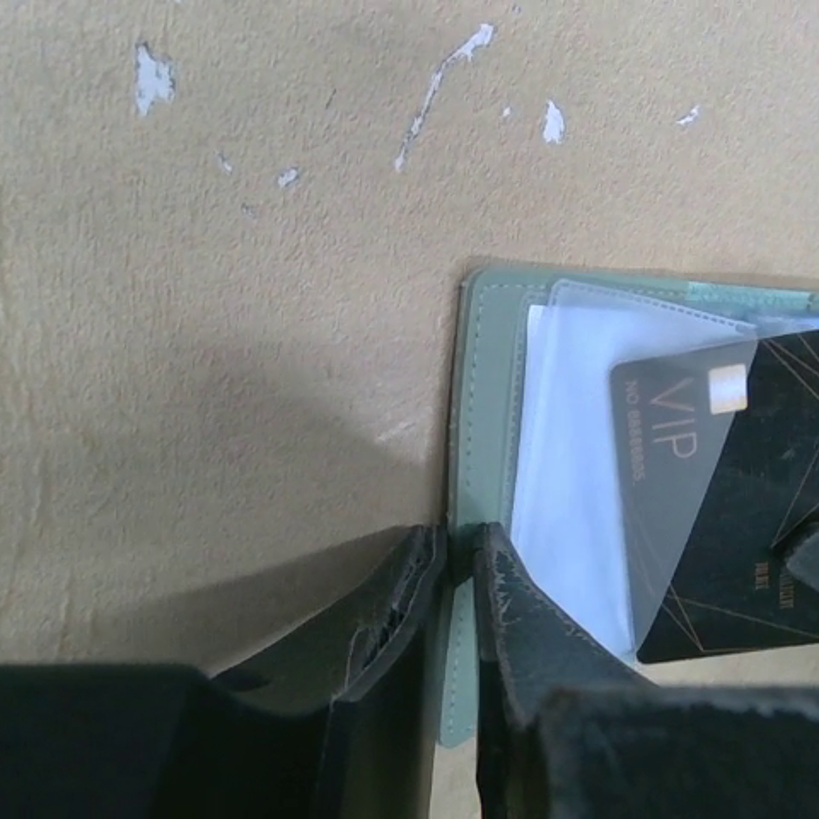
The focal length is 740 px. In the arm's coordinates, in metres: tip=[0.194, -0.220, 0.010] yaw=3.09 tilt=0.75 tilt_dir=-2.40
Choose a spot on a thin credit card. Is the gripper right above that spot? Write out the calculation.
Thin credit card: pixel (732, 470)
Where the gripper would land: (440, 527)
Gap right in the image ≈ 0.072 m
Gap up in the image ≈ 0.002 m
Image right, in the arm's axes = (cos(yaw), sin(yaw)) = (cos(3.09), sin(3.09)) = (-0.999, 0.052)
Image up, in the arm's axes = (-sin(yaw), cos(yaw)) = (-0.052, -0.999)
Move = gap right × image right + gap up × image up = 0.072 × (-0.999, 0.052) + 0.002 × (-0.052, -0.999) = (-0.072, 0.002) m
New position = tip + move = (0.194, -0.220) + (-0.072, 0.002) = (0.122, -0.218) m
Length of the move = √((-0.072)² + 0.002²) = 0.072 m
Lined up (within 0.02 m)? 0.072 ≥ 0.02, so no
